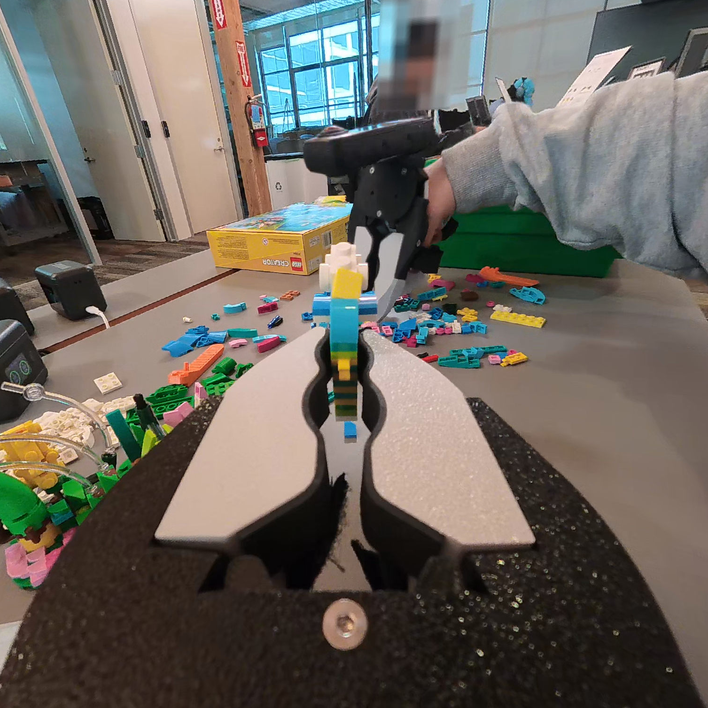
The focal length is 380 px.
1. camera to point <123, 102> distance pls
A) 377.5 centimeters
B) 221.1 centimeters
A)
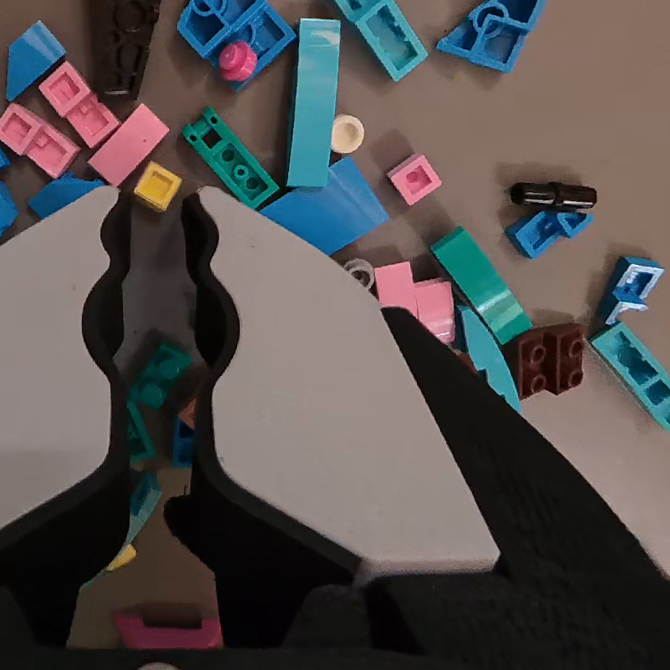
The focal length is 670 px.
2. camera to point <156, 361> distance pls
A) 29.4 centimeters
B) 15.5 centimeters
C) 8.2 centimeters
B)
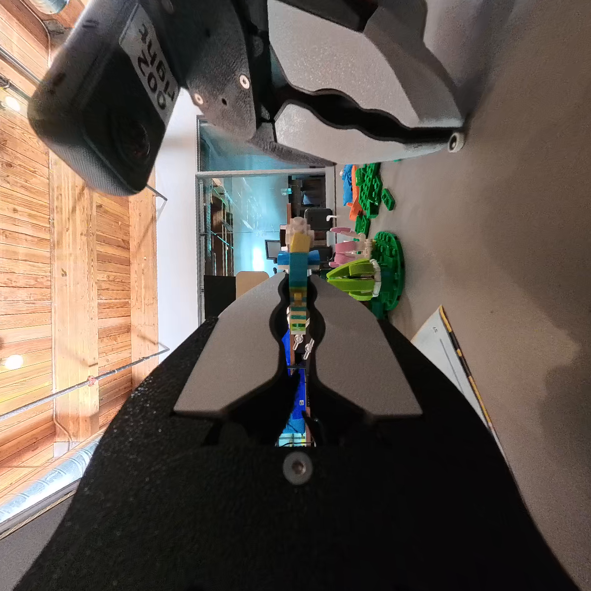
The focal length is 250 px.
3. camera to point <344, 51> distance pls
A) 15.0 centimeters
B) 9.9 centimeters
B)
